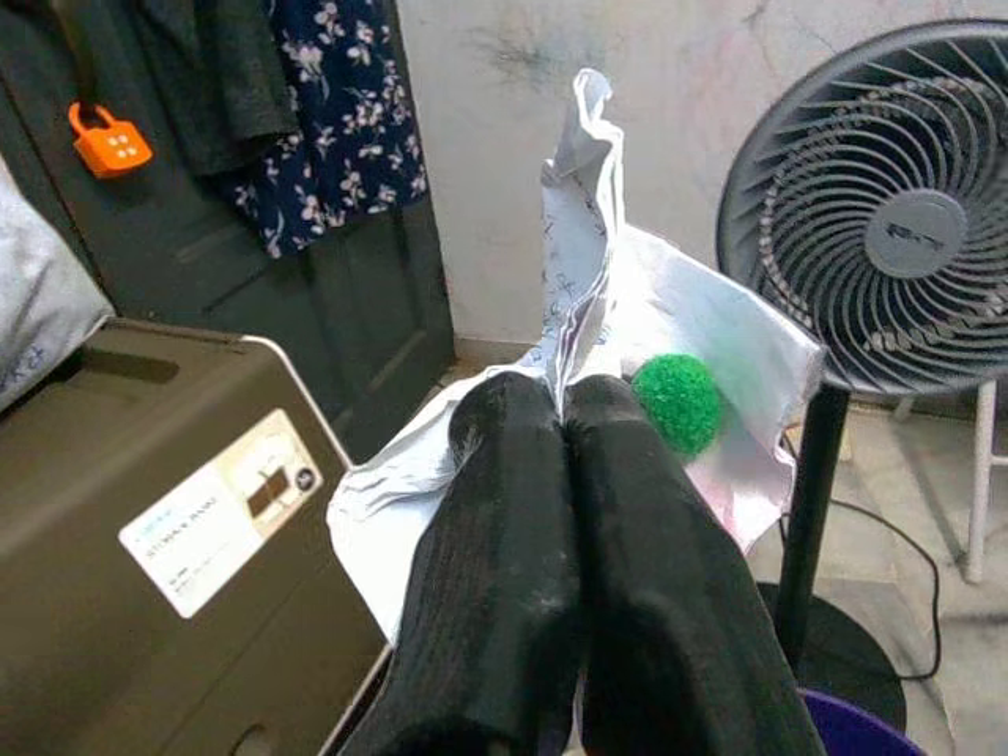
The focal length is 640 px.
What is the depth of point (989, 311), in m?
0.46
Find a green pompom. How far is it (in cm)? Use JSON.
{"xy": [681, 402], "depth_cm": 11.4}
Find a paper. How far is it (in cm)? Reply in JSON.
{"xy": [629, 347], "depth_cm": 12.2}
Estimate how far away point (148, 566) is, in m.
0.28
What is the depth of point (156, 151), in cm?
81.5
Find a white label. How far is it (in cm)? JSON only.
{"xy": [222, 514], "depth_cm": 30.8}
